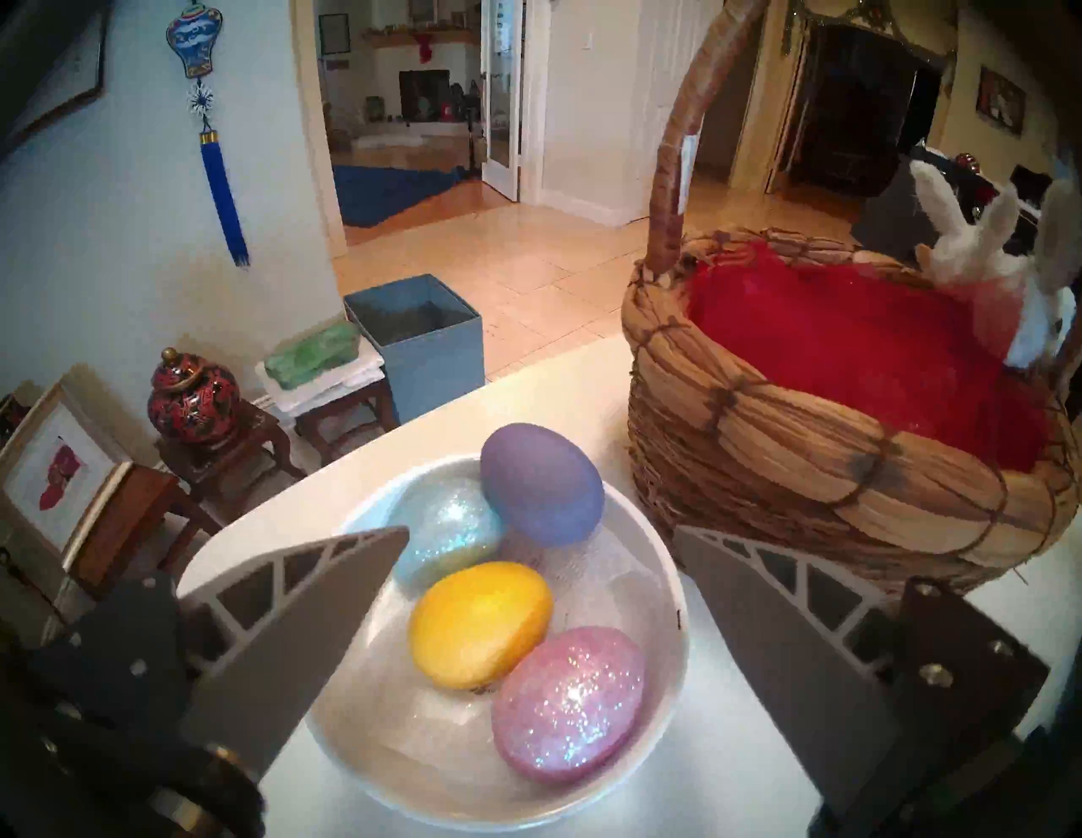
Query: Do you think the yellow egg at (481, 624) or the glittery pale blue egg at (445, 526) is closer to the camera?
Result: yellow egg
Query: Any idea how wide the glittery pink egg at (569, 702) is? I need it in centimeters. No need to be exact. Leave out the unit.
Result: 5
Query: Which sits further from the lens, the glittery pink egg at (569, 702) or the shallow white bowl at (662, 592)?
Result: shallow white bowl
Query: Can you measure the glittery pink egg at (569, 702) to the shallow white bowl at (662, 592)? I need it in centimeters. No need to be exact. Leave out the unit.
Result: 5
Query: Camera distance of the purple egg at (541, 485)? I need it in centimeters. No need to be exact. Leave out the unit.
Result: 15
